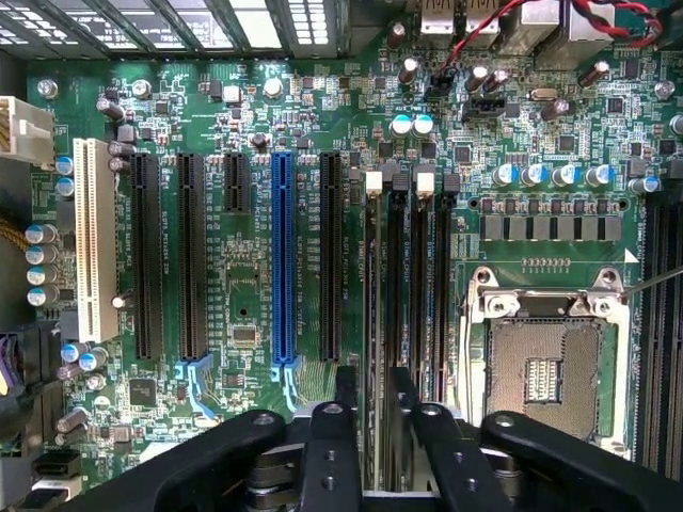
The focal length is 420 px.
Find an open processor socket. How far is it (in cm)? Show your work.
Pixel: (543, 373)
Endpoints: (458, 360), (629, 362)
Size in the image = √((629 - 458)² + (362 - 360)²) = 171 px
True size ≈ 7.8 cm
Depth = focal length × true size / size in the image = 420 × 7.8 / 171 = 19.2 cm
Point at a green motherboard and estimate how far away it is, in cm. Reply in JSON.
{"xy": [247, 160], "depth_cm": 18.3}
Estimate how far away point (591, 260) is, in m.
0.19
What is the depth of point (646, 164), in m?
0.18
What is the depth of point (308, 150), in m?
0.19
